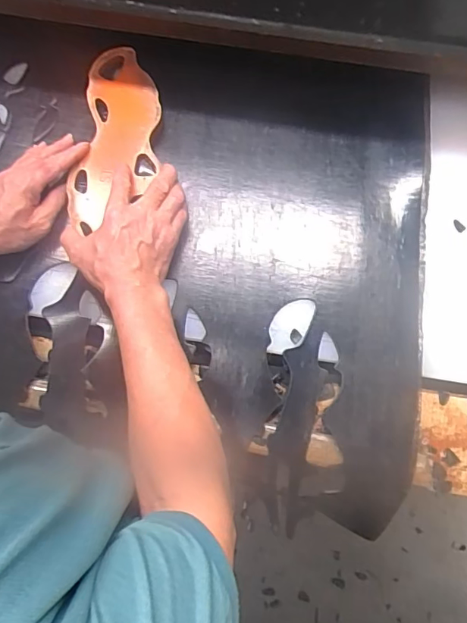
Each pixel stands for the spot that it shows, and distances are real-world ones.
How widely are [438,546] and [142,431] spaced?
1244 mm

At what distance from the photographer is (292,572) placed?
50.81 inches

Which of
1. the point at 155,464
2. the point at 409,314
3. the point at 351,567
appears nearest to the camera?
the point at 155,464

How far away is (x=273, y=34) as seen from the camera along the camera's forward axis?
53.7 centimetres

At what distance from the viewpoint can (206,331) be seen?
1.729 feet

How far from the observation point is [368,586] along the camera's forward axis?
4.182 feet

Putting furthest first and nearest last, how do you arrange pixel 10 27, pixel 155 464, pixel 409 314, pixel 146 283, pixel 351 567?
pixel 351 567 → pixel 10 27 → pixel 409 314 → pixel 146 283 → pixel 155 464

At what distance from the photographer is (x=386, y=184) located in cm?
56.8

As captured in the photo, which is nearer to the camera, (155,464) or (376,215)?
(155,464)

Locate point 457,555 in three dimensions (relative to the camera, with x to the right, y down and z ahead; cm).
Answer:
(61.9, 67.5, 129.6)

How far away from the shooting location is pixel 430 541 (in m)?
1.303

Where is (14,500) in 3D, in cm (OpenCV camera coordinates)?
(-11.7, 10.1, 25.1)

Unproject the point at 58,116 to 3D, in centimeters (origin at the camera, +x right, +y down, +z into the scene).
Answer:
(-22.0, -24.6, 59.0)

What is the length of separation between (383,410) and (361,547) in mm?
973

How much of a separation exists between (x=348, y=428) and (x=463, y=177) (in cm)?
33.5

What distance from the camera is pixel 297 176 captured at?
57.0cm

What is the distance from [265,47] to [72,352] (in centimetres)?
41.3

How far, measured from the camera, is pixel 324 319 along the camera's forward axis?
1.747ft

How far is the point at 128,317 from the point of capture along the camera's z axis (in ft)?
1.476

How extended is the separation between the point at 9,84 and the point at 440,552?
1.465m

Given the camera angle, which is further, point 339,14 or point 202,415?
point 339,14

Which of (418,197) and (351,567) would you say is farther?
(351,567)

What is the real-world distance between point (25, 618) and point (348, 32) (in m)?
0.594
